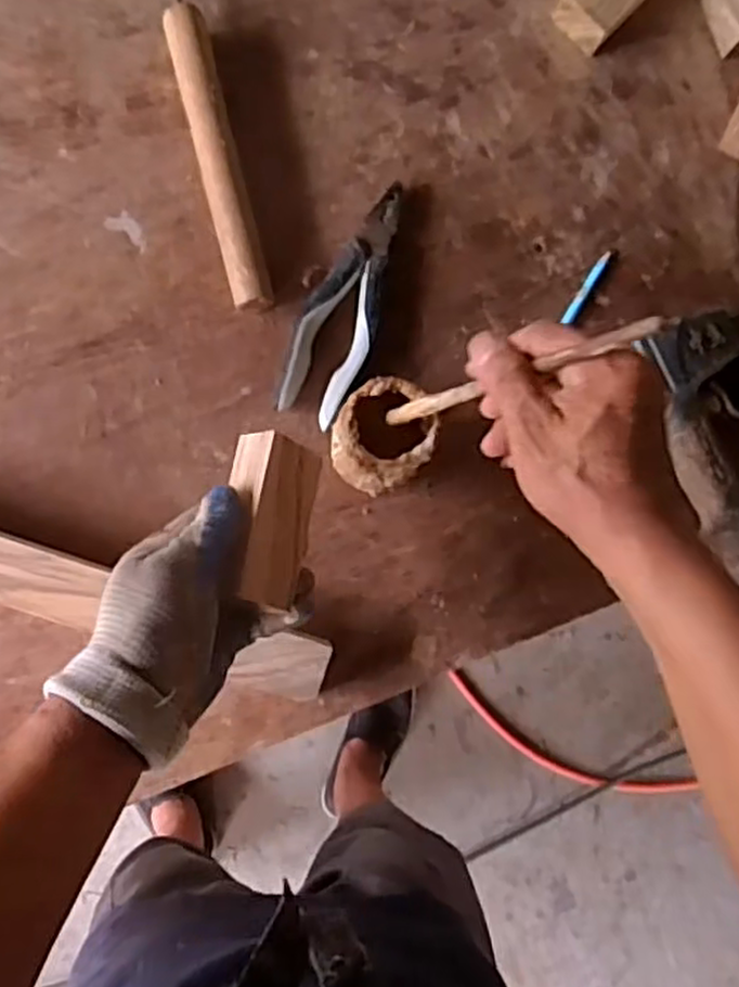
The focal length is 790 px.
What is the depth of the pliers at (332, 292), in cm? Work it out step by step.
Edges: (393, 184), (291, 408)
Real span parallel to the image plane ~ 19.0 cm
Span in the image = sqrt((393 - 291)**2 + (408 - 184)**2) = 246 px
Distance from the camera = focal length * real span / span in the image = 790 * 19.0 / 246 = 61.0 cm
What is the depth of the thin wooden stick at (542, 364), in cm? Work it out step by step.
Edges: (386, 420), (668, 323)
Real span parallel to the image plane ~ 16.3 cm
Span in the image = sqrt((668 - 386)**2 + (420 - 323)**2) = 298 px
Distance from the camera = focal length * real span / span in the image = 790 * 16.3 / 298 = 43.2 cm
